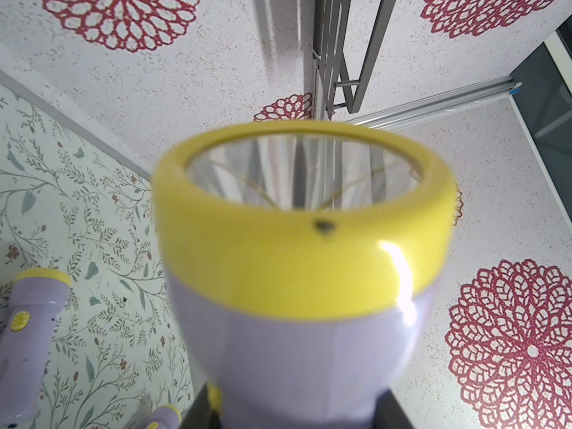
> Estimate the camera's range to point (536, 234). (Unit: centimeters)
69.5 centimeters
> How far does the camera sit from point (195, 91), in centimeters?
50.5 centimeters
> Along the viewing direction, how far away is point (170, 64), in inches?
17.3 inches
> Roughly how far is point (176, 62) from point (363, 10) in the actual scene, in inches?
10.9 inches
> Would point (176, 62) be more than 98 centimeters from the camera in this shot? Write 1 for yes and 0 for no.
0
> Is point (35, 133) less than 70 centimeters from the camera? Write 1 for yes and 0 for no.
1
